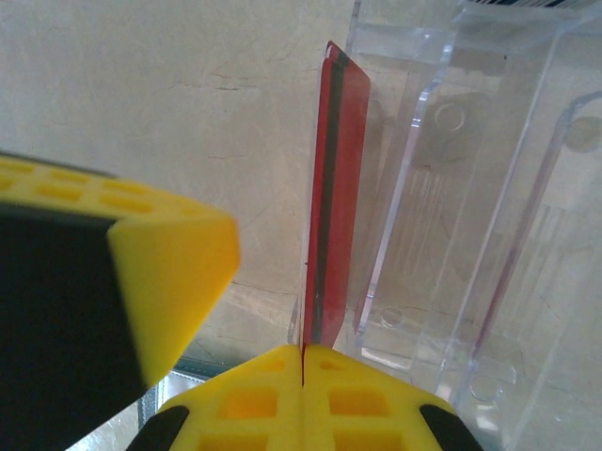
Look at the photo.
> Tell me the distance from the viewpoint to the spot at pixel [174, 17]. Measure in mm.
approx. 144 mm
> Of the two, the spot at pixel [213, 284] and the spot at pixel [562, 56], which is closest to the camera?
the spot at pixel [213, 284]
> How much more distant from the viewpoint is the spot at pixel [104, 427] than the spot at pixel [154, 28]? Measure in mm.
approx. 68 mm
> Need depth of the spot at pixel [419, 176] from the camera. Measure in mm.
approx. 128 mm
